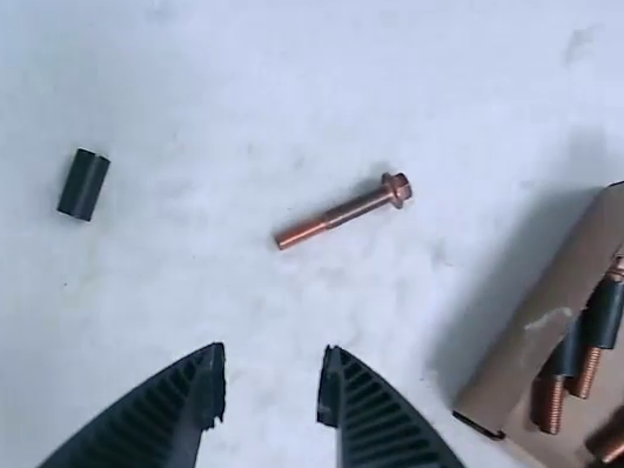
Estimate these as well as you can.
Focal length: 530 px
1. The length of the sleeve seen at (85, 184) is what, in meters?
0.034 metres
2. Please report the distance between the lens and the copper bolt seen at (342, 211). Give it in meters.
0.265 metres
